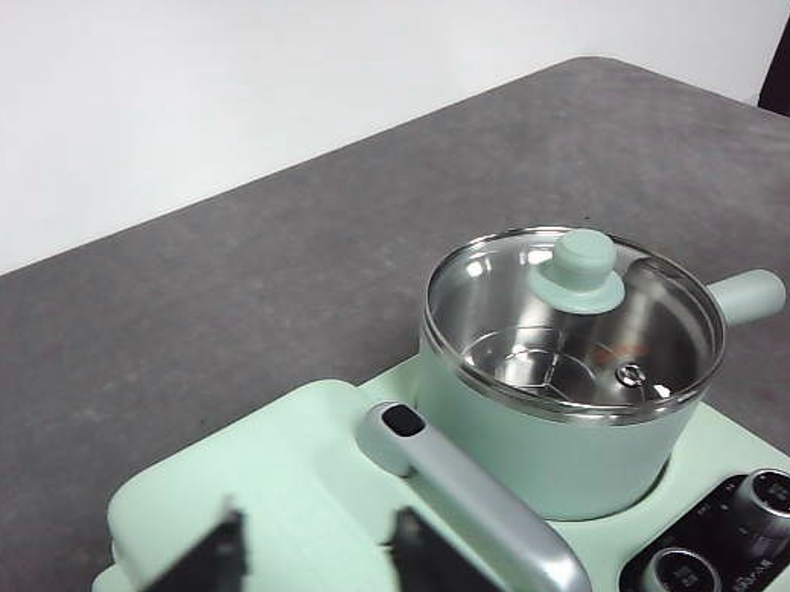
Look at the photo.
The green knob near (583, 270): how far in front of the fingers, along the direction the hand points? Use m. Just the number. 0.241
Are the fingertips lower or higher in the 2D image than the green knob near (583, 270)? lower
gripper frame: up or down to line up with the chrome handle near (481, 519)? down
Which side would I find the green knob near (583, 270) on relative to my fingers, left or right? right
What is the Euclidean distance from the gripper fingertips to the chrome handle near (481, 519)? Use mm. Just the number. 202
